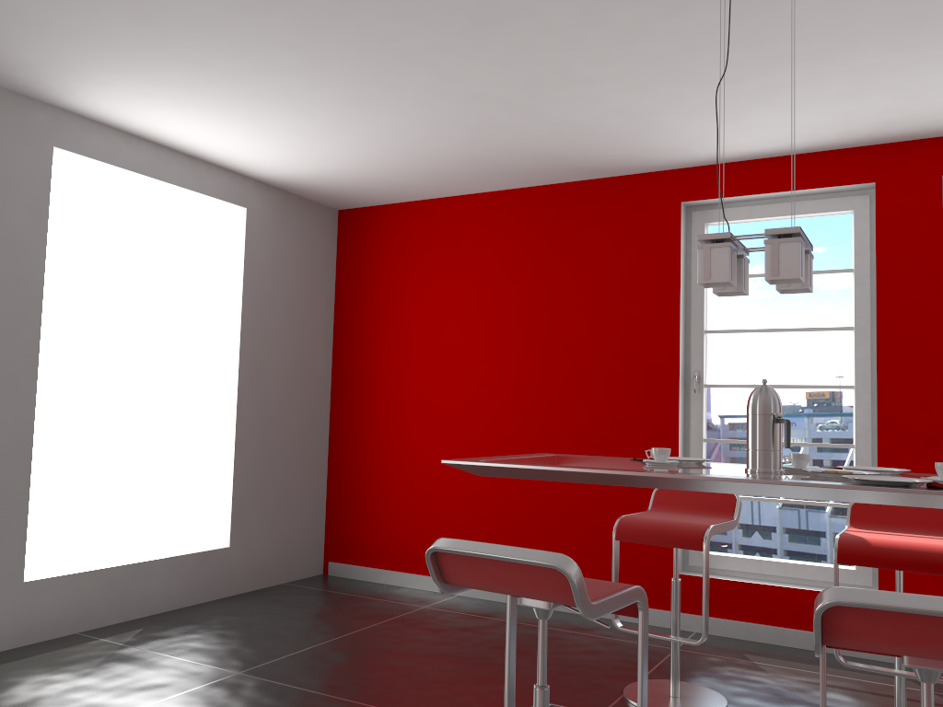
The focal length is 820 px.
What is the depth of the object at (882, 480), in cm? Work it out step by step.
Edges: (842, 476), (934, 476)
Physical size: about 23.9 cm
Apparent size = 934 - 842 = 92 px
Distance = focal length * physical size / apparent size = 820 * 23.9 / 92 = 213.0 cm
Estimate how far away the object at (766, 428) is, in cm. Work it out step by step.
Edges: (764, 379), (764, 477)
Physical size: about 30.4 cm
Apparent size = 477 - 379 = 98 px
Distance = focal length * physical size / apparent size = 820 * 30.4 / 98 = 254.4 cm
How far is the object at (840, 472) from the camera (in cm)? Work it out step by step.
Edges: (801, 471), (891, 472)
Physical size: about 26.5 cm
Apparent size = sqrt((891 - 801)^2 + (472 - 471)^2) = 90 px
Distance = focal length * physical size / apparent size = 820 * 26.5 / 90 = 241.4 cm
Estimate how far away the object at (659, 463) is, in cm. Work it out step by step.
Edges: (642, 462), (680, 462)
Physical size: about 12.6 cm
Apparent size = 680 - 642 = 38 px
Distance = focal length * physical size / apparent size = 820 * 12.6 / 38 = 271.9 cm
